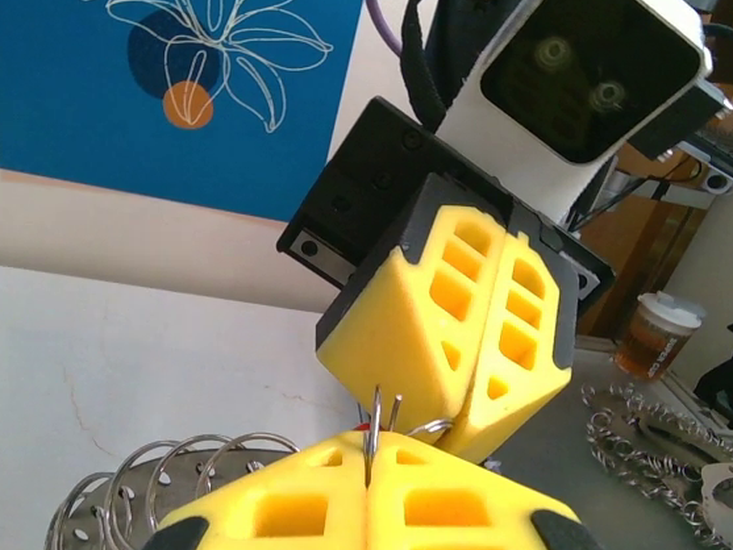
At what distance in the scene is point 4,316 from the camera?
23.89 inches

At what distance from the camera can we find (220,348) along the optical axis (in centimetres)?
66.0

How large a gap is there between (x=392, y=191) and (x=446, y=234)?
1.53 inches

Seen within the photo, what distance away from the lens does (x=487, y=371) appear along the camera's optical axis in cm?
10.5

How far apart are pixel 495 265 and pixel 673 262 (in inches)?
44.21

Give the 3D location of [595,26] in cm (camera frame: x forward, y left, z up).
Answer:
(12.2, -5.5, 5.9)

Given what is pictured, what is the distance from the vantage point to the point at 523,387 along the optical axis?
108 millimetres

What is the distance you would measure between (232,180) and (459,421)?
662mm

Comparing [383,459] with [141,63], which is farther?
[141,63]

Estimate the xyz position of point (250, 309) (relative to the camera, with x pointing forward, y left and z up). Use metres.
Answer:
(0.752, 0.168, -0.050)

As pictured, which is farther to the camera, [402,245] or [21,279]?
[21,279]

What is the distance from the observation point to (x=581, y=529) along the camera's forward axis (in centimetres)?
6.1

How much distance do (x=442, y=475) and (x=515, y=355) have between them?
0.052 metres

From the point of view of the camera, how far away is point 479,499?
0.069 meters

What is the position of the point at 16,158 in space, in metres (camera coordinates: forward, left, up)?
(0.659, 0.455, 0.151)

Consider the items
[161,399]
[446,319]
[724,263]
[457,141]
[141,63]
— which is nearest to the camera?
[446,319]

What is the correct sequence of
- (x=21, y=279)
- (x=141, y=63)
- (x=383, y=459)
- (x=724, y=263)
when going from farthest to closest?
1. (x=724, y=263)
2. (x=21, y=279)
3. (x=141, y=63)
4. (x=383, y=459)

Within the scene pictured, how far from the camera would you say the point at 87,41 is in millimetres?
607

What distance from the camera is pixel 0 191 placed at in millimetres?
676

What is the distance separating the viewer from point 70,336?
1.989 feet

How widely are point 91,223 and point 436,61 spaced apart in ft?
2.110

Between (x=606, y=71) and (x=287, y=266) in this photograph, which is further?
(x=287, y=266)

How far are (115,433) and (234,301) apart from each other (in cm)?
28.4
